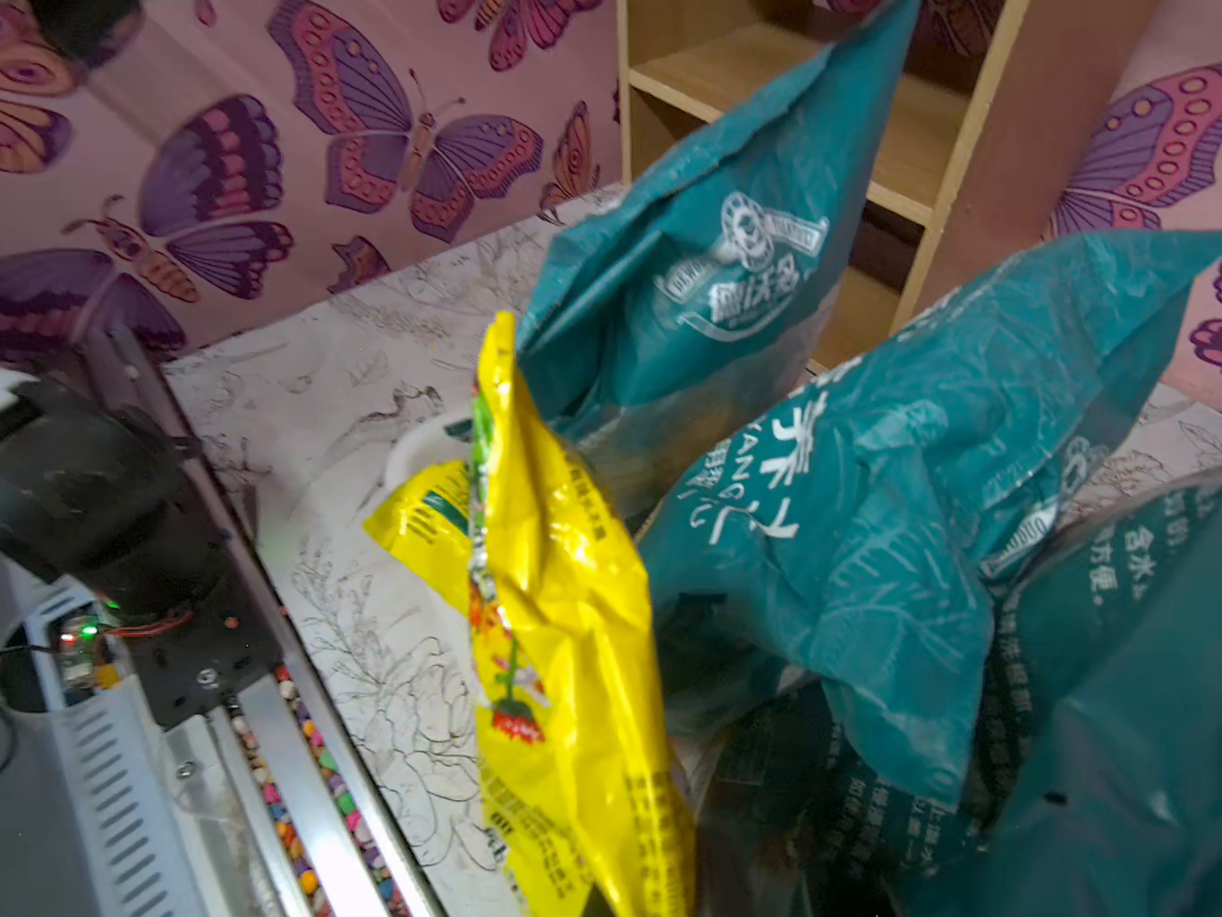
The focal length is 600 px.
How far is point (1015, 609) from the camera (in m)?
0.144
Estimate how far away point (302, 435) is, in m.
0.502
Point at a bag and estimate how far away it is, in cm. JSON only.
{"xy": [684, 294], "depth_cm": 20.7}
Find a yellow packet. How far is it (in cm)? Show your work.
Location: (530, 607)
Edge pixels: (497, 316), (601, 890)
Apparent size = √((601 - 497)² + (890 - 316)²) = 583 px
Actual size ≈ 7.7 cm
Distance from the camera = focal length · actual size / apparent size = 600 · 7.7 / 583 = 7.9 cm
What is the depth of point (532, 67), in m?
0.686
